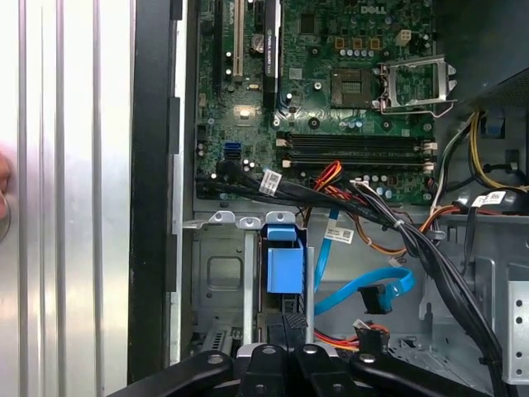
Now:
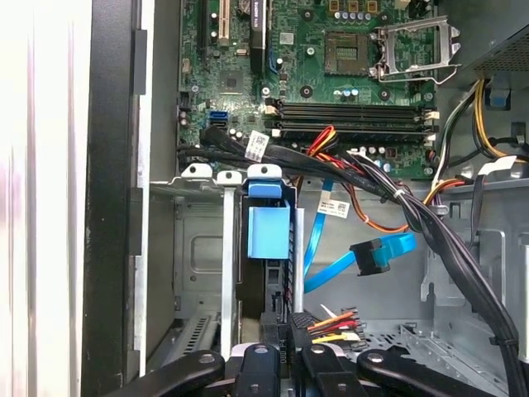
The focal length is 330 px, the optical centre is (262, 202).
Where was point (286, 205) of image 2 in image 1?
[299, 246]
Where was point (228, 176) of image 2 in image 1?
[249, 222]
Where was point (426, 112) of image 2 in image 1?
[425, 142]
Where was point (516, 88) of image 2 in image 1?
[509, 118]
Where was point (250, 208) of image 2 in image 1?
[269, 250]
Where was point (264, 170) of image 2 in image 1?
[280, 216]
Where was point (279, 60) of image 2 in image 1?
[289, 95]
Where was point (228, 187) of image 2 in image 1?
[249, 231]
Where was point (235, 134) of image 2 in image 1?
[249, 164]
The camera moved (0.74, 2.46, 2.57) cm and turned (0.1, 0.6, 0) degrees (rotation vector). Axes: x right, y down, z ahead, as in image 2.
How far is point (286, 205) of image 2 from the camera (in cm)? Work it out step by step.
In image 1: (299, 246)
Lens distortion: small
Corrected for the turn = (299, 246) rotated by (-0.1, -0.6, 0) degrees = (296, 247)
Disparity in y = 247 - 205 = 42 px
Pixels from centre = 247 - 202 = 45 px
Depth = (focal length * move down - pixels from centre * move ahead) / disparity = (330 * 2.46 - 45 * 2.57) / 42 = (811.8 - 115.65) / 42 = 696.15 / 42 = 16.6 cm
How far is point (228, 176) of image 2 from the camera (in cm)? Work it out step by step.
In image 1: (249, 222)
Lens distortion: small
Corrected for the turn = (249, 222) rotated by (-0.1, -0.6, 0) degrees = (246, 223)
Disparity in y = 223 - 176 = 47 px
Pixels from centre = 223 - 202 = 21 px
Depth = (focal length * move down - pixels from centre * move ahead) / disparity = (330 * 2.46 - 21 * 2.57) / 47 = (811.8 - 53.97) / 47 = 757.83 / 47 = 16.1 cm
